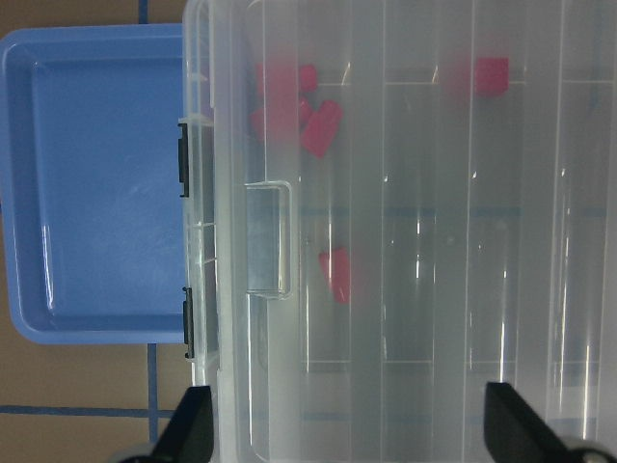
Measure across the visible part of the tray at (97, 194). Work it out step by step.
Real size ≈ 33.1 cm
Opposite edges: (89, 27), (93, 343)
Size in pixels = √((93 - 89)² + (343 - 27)²) = 316 px
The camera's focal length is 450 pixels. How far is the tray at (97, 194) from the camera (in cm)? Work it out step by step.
Distance = focal length · real size / size in pixels = 450 · 33.1 / 316 = 47.1 cm
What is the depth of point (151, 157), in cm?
48.8
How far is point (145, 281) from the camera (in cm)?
50.1
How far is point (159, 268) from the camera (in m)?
0.499
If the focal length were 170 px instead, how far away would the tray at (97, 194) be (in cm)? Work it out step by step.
Distance = focal length · real size / size in pixels = 170 · 33.1 / 316 = 17.8 cm
